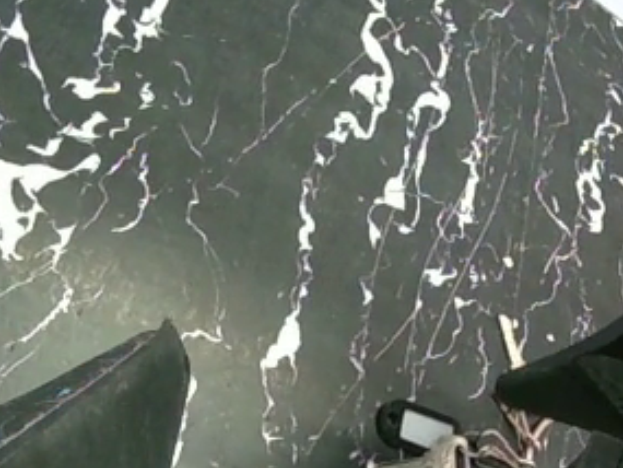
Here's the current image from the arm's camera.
Measured from the camera, pixel column 169, row 117 is 39.3 cm away.
Pixel column 586, row 353 has a depth from the camera of 33.9 cm.
The 3D distance between pixel column 374, row 136 and pixel column 586, row 353 comes to 17.1 cm.
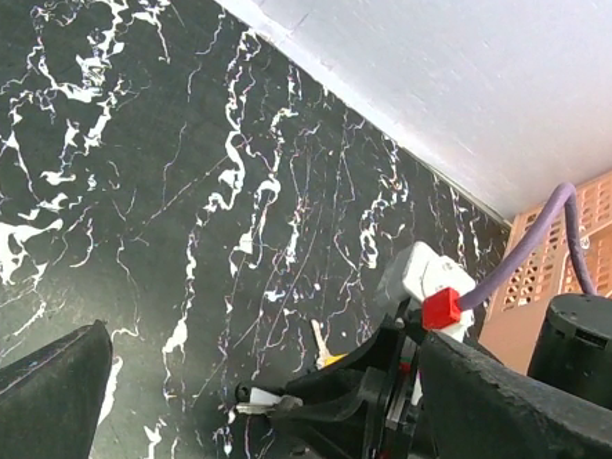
Measured from the camera, pixel column 361, row 93 is 66.2 cm away.
Pixel column 239, row 162 has a depth from the camera of 48.5 cm.
The 3D distance between pixel column 239, row 162 and pixel column 209, row 2 comes to 18.5 cm.
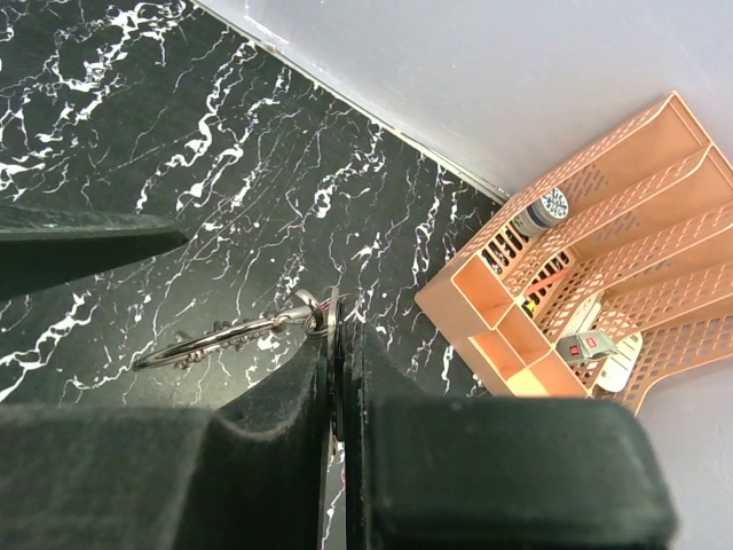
Measured from the camera, pixel column 621, row 99 is 58.8 cm away.
Pixel column 97, row 84 has a depth from the camera of 52.0 cm.
The 3D distance between pixel column 149, row 128 and pixel column 621, row 99 comes to 60.0 cm.
